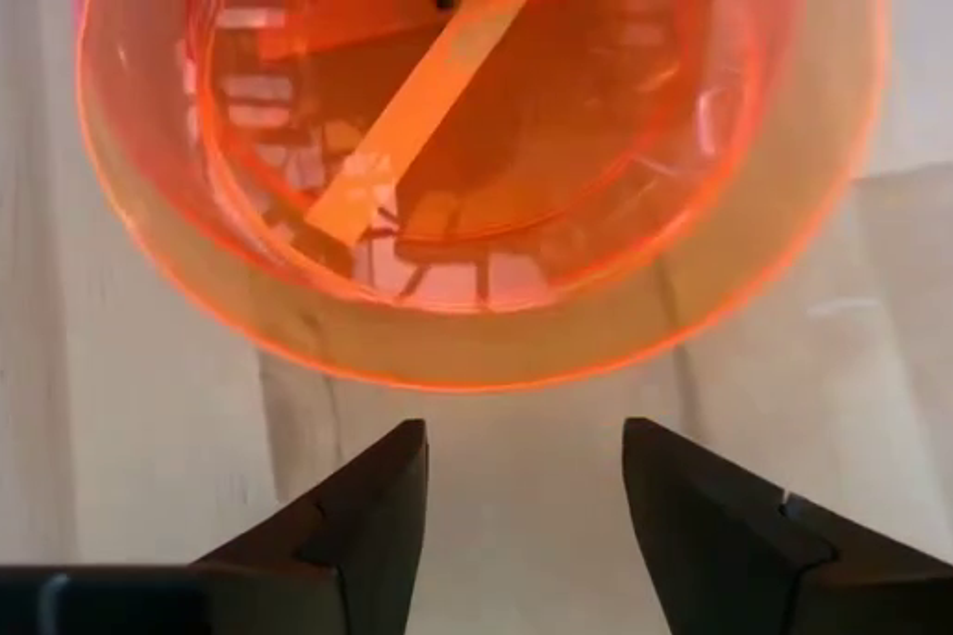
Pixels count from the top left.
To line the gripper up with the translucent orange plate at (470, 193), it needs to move 1.2cm left.
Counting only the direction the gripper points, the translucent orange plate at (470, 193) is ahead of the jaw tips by 4.0cm.
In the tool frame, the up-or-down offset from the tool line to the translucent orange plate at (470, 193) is 3.9cm up.
